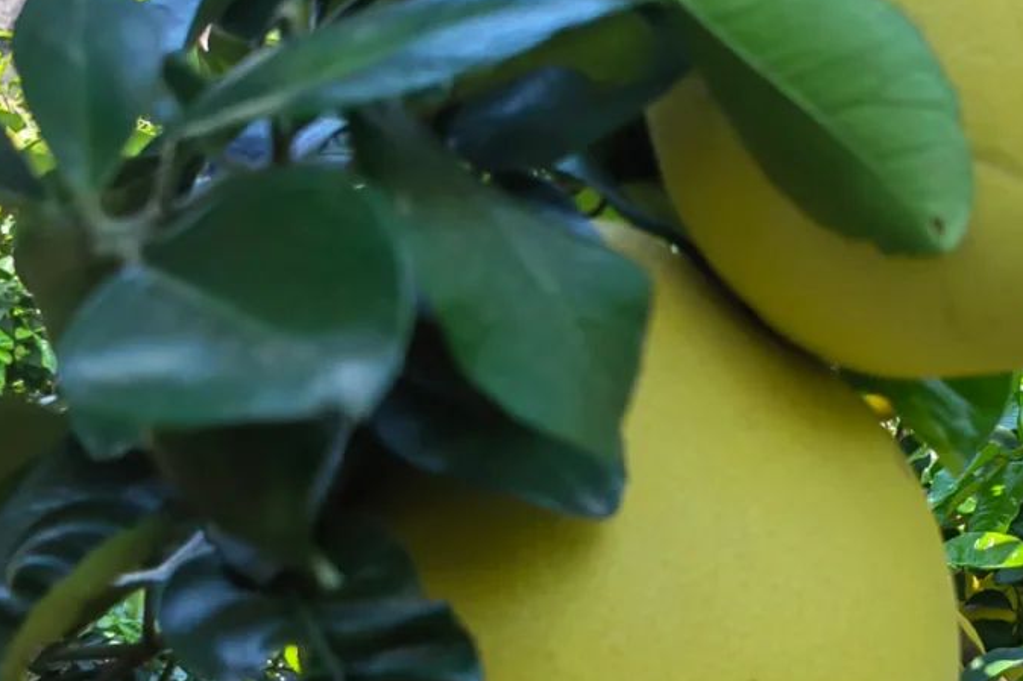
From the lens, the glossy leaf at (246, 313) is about 40 cm away.
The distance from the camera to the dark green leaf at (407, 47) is 43 cm.
